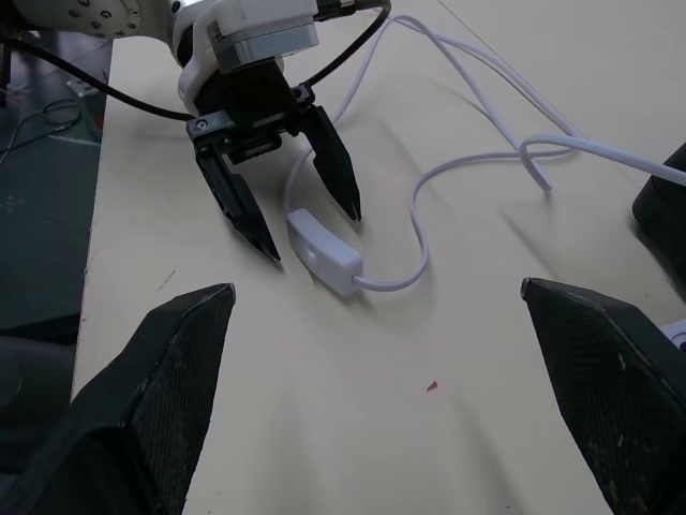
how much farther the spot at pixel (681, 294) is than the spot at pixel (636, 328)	0.181 m.
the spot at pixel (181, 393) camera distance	0.071 m.
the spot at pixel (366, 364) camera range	0.211 m.
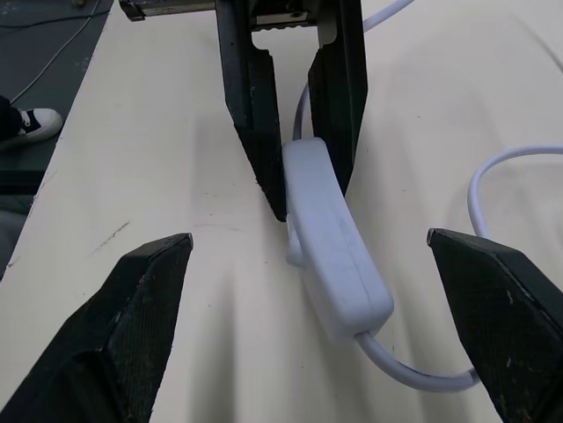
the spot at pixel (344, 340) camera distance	0.086 m.
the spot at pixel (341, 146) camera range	0.112 m.
